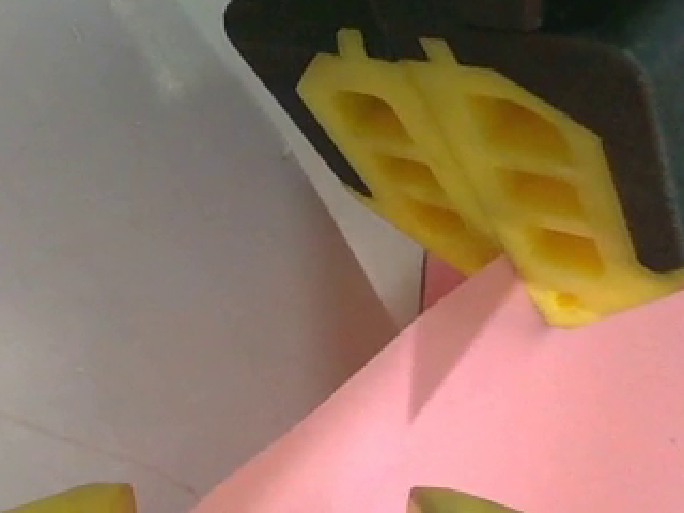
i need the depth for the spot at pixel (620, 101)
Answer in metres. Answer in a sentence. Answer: Measured from the camera, the spot at pixel (620, 101) is 0.076 metres away.
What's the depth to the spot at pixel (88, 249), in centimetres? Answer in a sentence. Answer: From where the picture was taken, the spot at pixel (88, 249) is about 13.6 centimetres away.
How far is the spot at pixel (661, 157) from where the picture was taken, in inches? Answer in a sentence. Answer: The distance from the camera to the spot at pixel (661, 157) is 3.2 inches.
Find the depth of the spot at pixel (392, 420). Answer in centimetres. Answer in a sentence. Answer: The camera is separated from the spot at pixel (392, 420) by 13.8 centimetres.
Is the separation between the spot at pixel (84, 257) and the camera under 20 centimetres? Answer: yes
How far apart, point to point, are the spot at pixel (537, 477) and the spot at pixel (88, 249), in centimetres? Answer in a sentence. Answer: The segment joining the spot at pixel (537, 477) and the spot at pixel (88, 249) has a length of 8.7 centimetres.
